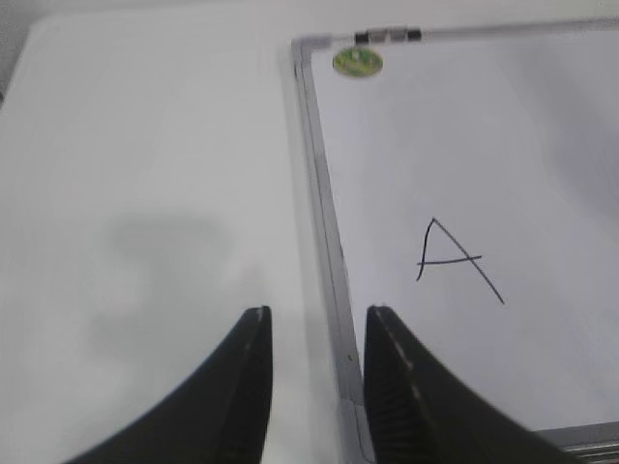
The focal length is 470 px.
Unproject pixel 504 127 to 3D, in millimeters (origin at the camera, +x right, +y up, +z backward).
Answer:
(192, 92, -478)

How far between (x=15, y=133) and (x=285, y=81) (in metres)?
0.270

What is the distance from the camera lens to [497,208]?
0.414 metres

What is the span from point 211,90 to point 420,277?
0.299 meters

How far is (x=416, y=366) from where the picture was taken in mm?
87

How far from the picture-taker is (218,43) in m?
0.563

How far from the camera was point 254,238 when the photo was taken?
1.289 feet

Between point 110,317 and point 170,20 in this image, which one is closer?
point 110,317

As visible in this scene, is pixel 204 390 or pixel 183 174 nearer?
pixel 204 390

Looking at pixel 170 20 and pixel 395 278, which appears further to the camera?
pixel 170 20

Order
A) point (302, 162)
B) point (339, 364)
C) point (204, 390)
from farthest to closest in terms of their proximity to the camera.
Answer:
point (302, 162) → point (339, 364) → point (204, 390)

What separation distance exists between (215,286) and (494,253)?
0.224 meters

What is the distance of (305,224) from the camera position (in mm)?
404

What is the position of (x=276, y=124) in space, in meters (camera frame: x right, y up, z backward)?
(-0.037, 0.096, -0.480)

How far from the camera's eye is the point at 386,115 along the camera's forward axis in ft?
1.582

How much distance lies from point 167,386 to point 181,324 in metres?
0.044

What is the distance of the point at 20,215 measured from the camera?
39.6 cm

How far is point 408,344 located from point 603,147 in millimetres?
462

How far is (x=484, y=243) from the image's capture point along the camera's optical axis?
0.390m

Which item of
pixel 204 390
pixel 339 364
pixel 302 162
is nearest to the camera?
pixel 204 390

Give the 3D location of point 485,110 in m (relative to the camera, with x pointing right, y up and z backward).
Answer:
(0.178, 0.111, -0.492)

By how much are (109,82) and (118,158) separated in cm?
11.7

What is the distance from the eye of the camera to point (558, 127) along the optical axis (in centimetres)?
48.1
